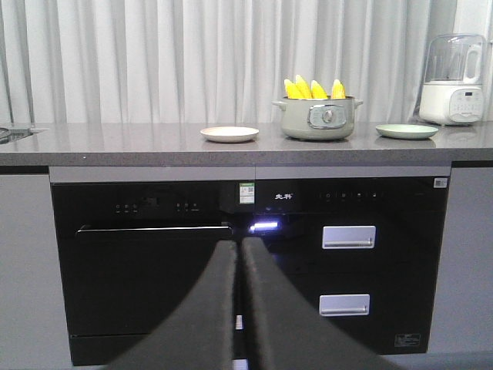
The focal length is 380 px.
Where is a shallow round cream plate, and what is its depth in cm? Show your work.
Pixel: (229, 133)
Edges: (201, 134), (257, 134)
Size in the image = 257 - 201 = 56 px
True size ≈ 18.6 cm
Distance = focal length * true size / size in the image = 380 * 18.6 / 56 = 126.2 cm
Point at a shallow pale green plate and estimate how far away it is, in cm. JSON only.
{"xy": [406, 132], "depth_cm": 124.2}
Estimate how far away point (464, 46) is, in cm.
154.5
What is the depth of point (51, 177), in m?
1.06
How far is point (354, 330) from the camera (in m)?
1.28
